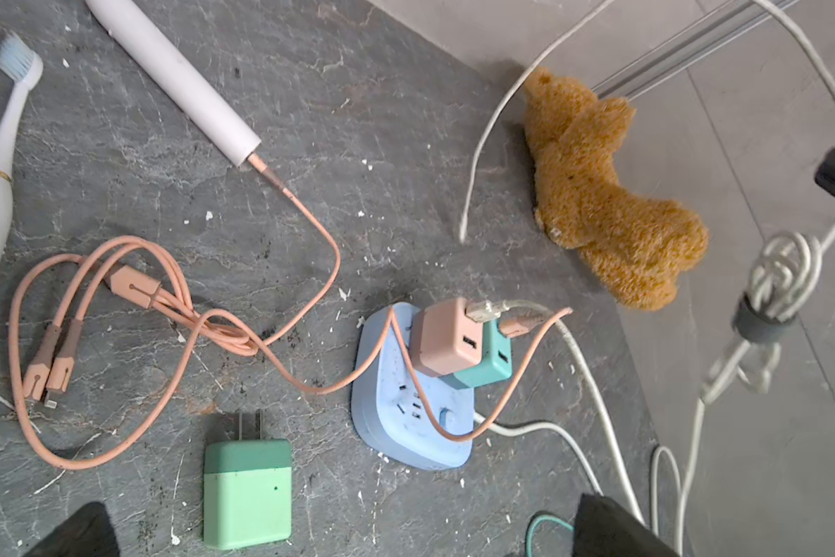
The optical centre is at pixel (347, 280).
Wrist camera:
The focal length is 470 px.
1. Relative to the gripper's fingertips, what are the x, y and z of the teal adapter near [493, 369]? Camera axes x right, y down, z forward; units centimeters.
(9.6, 1.3, 21.9)
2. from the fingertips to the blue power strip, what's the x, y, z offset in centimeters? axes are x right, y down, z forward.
(2.9, 4.6, 20.8)
